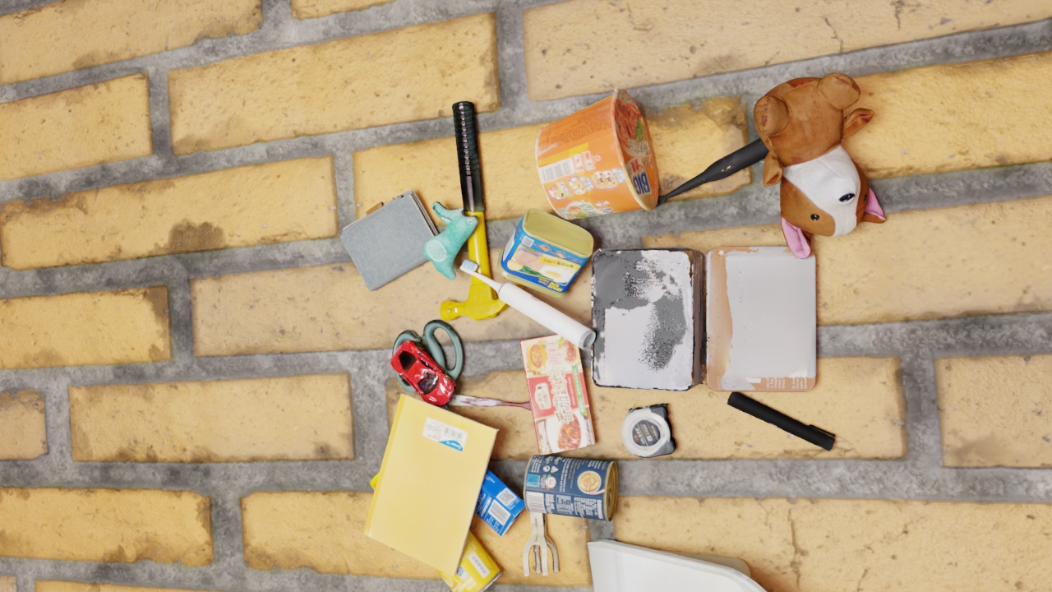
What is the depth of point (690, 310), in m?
0.87
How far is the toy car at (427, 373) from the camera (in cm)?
103.9
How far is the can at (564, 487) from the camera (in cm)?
98.0
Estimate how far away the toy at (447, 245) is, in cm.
102.0
